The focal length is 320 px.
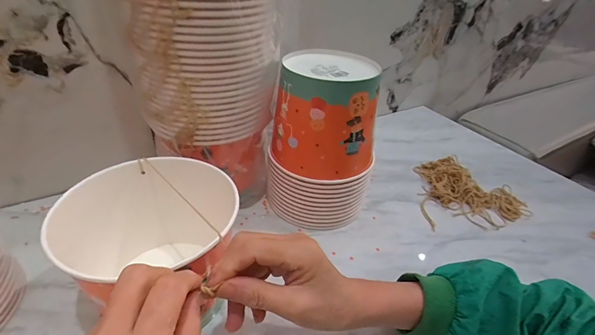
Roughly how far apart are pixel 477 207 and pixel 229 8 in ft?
1.591

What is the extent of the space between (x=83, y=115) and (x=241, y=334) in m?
0.377

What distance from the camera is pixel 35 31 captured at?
39.2 cm

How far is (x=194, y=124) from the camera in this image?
39.0 centimetres

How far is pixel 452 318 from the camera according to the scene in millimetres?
303

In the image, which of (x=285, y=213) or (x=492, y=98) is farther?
(x=492, y=98)

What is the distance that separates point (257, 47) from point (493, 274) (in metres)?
0.335

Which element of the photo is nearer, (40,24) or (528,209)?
(40,24)

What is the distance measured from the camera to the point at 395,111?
0.842m

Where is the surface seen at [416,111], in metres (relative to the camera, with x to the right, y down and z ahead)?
(0.312, -0.146, 0.845)

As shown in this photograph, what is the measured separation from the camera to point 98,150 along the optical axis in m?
0.503

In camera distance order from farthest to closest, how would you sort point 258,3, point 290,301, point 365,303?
1. point 258,3
2. point 365,303
3. point 290,301

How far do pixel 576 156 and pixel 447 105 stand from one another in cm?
41.1

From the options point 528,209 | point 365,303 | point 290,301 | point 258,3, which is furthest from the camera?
point 528,209

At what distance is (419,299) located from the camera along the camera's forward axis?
303 millimetres

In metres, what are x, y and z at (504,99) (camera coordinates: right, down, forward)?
(0.717, -0.236, 1.121)

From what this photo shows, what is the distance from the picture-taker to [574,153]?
96.5 centimetres

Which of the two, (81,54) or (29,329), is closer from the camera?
(29,329)

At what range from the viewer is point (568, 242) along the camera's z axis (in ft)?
1.635

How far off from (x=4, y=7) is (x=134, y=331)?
1.340 feet

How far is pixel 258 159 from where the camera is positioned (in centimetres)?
47.5

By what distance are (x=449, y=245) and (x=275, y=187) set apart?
0.273 metres

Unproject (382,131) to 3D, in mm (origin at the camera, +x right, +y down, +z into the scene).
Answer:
(196, -83, 744)
